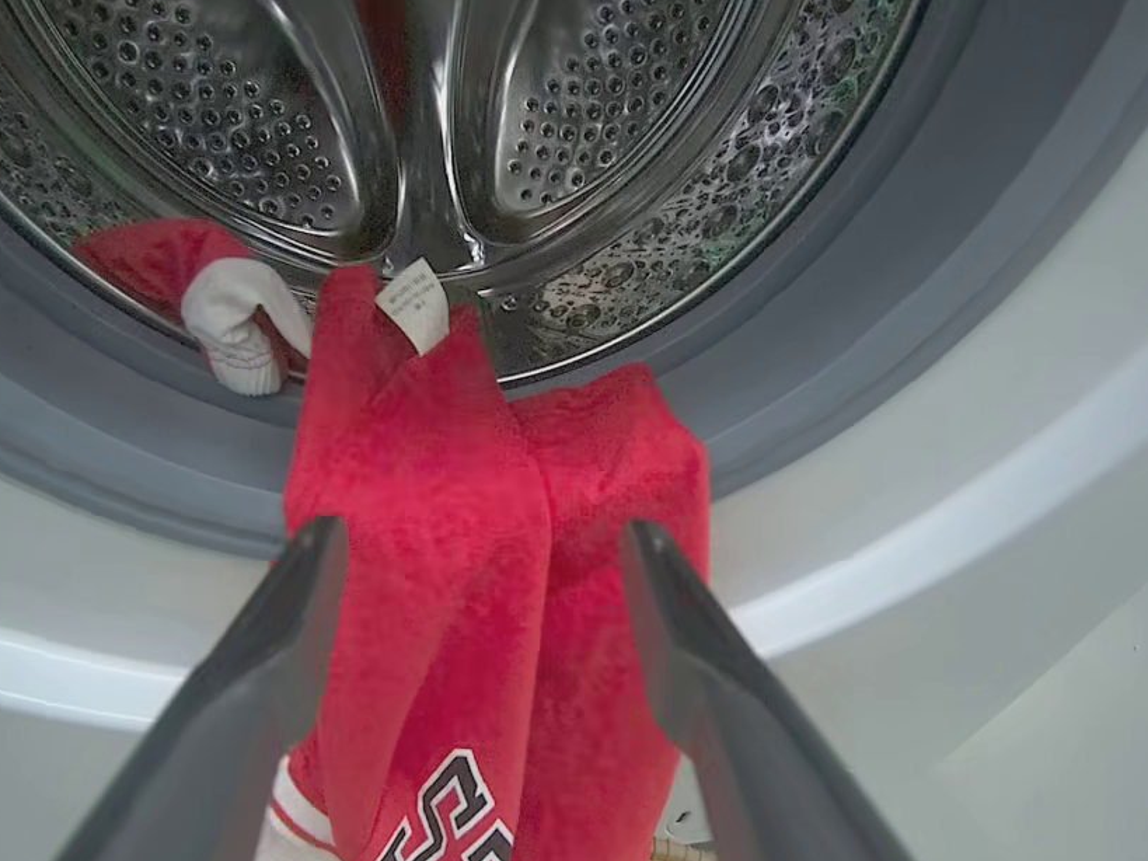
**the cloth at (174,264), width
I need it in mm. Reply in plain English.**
The estimated width of the cloth at (174,264) is 31mm.

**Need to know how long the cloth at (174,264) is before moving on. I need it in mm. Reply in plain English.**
Tip to tip, the cloth at (174,264) measures about 67mm.

